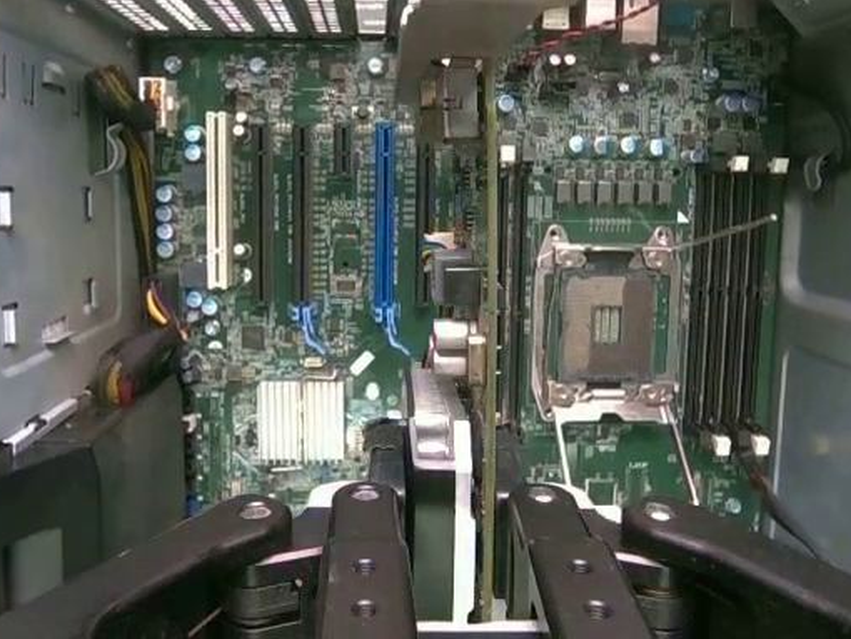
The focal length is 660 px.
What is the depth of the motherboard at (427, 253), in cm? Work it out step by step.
Physical size ≈ 31.8 cm
Edges: (156, 250), (775, 259)
Apparent size = √((775 - 156)² + (259 - 250)²) = 619 px
Distance from the camera = focal length × physical size / apparent size = 660 × 31.8 / 619 = 33.9 cm
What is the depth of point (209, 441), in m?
0.340
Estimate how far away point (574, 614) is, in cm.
7.4
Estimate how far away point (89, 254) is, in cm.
27.6
